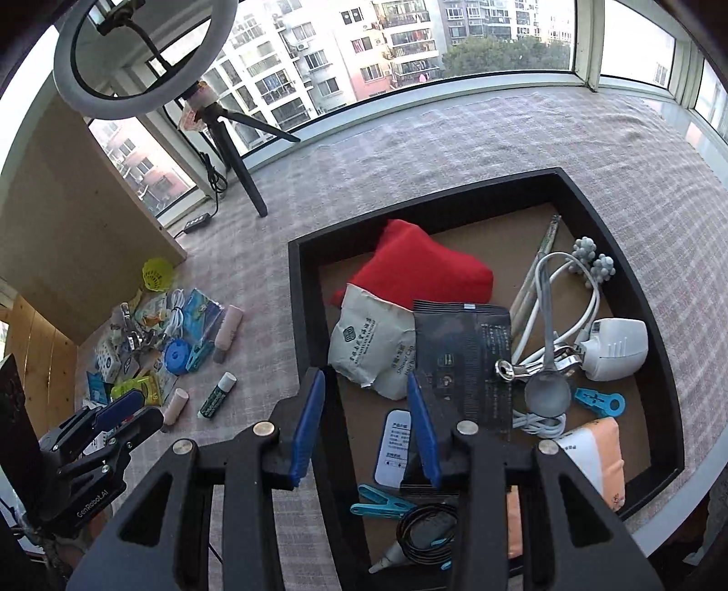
Depth to the spot at pixel <373, 499>, please.
~0.184 m
closer one? the spot at pixel <420, 223> / the spot at pixel <250, 468>
the spot at pixel <250, 468>
From the camera, how far is the spot at pixel <194, 311>?
~0.334 m
How far from the camera would you say the spot at pixel <204, 87> is?
~0.226 m
depth from camera for the spot at pixel <325, 500>
~0.170 m
